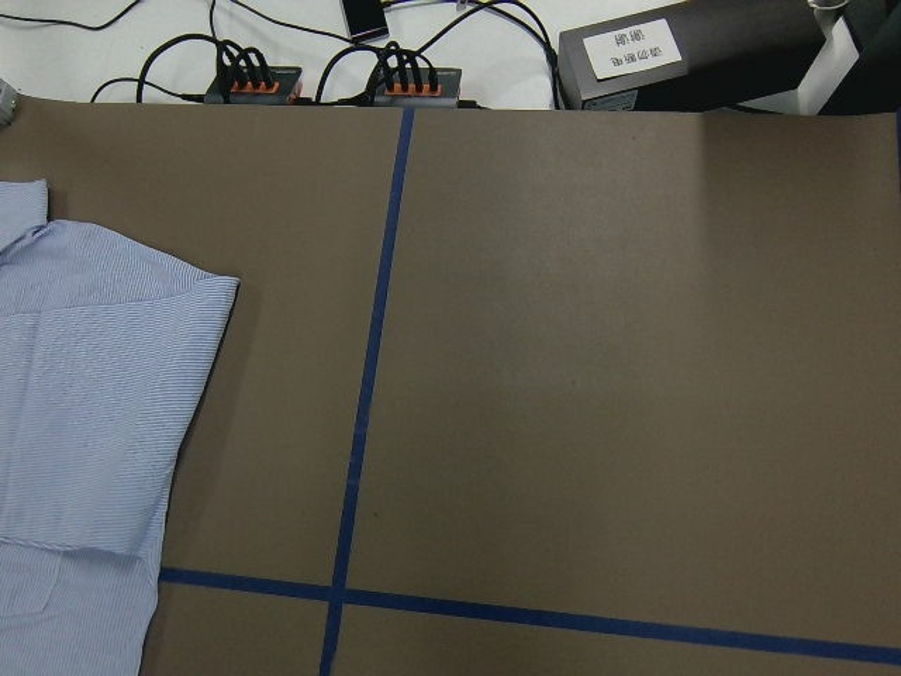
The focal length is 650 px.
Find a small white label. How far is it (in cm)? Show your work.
Position in the image: (639, 48)
Edges: (590, 60), (673, 38)
Size in the image = √((673 - 590)² + (60 - 38)²) = 86 px
True size ≈ 7.9 cm
Distance = focal length · true size / size in the image = 650 · 7.9 / 86 = 59.7 cm
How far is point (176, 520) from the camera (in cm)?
48.4
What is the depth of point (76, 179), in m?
0.58
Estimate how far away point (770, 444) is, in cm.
45.8
